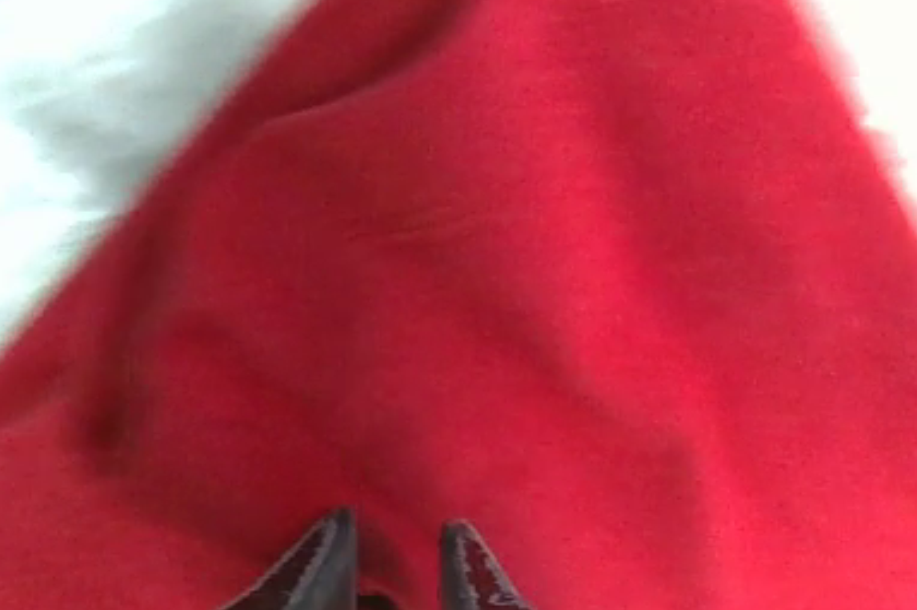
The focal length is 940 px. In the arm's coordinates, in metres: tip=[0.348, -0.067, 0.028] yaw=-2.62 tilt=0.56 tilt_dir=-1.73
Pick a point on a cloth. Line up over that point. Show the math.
Cloth: pixel (582, 279)
Where the gripper would land: (366, 493)
Offset right in the picture: about 0.037 m
Offset up in the picture: about 0.036 m
Picture right, in the arm's axes = (cos(yaw), sin(yaw)) = (cos(-2.62), sin(-2.62)) = (-0.867, -0.498)
Picture up, in the arm's axes = (-sin(yaw), cos(yaw)) = (0.498, -0.867)
Move = offset right * picture right + offset up * picture up = 0.037 * (-0.867, -0.498) + 0.036 * (0.498, -0.867) = (-0.014, -0.050) m
New position = tip + move = (0.348, -0.067) + (-0.014, -0.050) = (0.334, -0.117) m
Length of the move = sqrt((-0.014)^2 + (-0.050)^2) = 0.052 m
Lined up before moving (within 0.02 m)? 0.052 >= 0.02, so no
